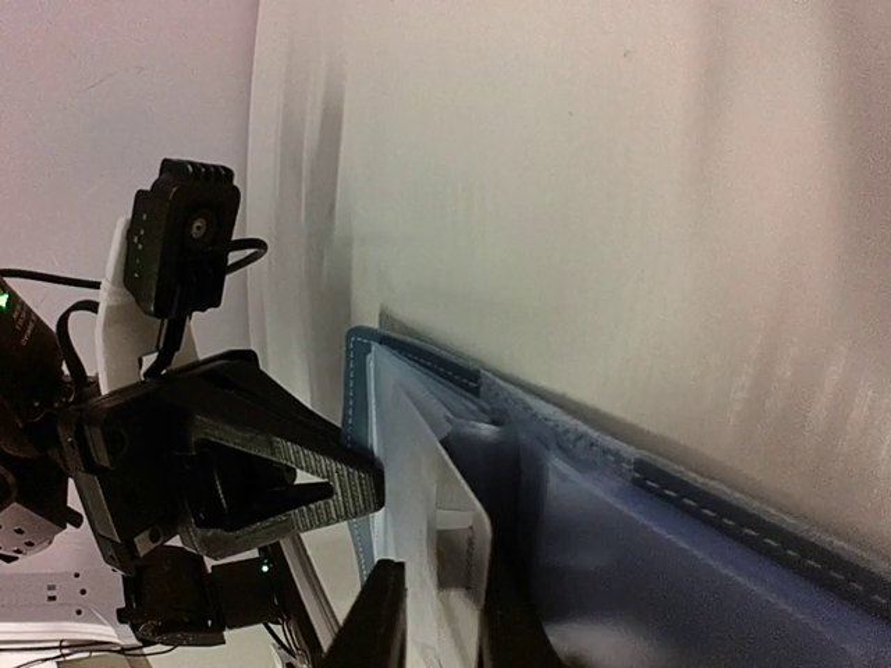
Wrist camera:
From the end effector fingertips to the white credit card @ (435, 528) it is 13 millimetres.
